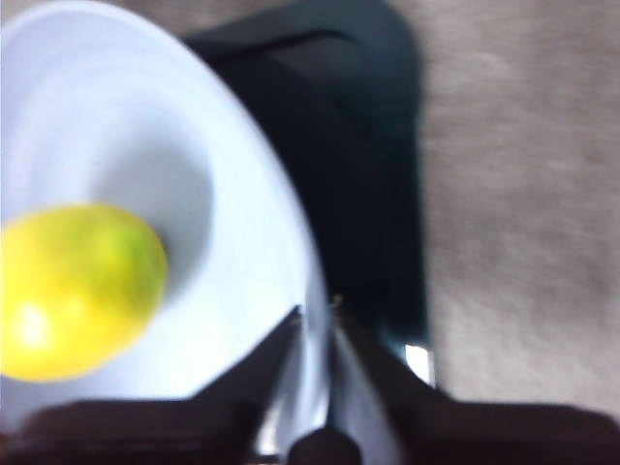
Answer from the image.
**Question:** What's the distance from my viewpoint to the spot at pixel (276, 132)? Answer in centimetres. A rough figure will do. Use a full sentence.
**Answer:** The spot at pixel (276, 132) is at a depth of 15 centimetres.

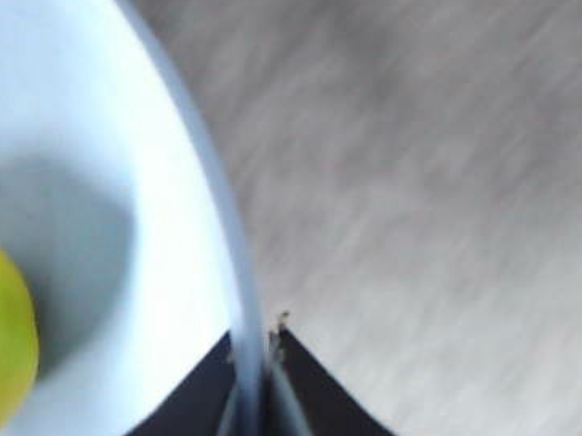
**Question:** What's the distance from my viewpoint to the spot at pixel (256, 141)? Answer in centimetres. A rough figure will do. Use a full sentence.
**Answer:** The spot at pixel (256, 141) is at a depth of 27 centimetres.

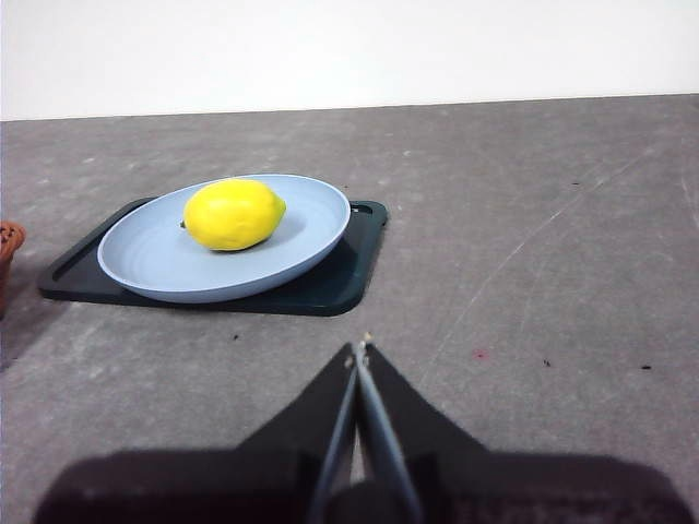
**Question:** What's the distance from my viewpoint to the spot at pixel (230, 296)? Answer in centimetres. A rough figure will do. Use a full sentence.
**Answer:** The spot at pixel (230, 296) is at a depth of 35 centimetres.

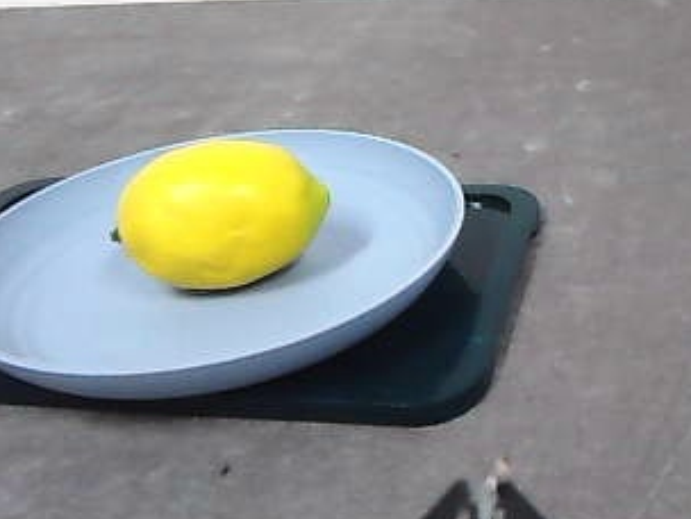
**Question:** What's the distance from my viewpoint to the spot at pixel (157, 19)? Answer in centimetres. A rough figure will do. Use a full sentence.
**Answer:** The spot at pixel (157, 19) is at a depth of 82 centimetres.

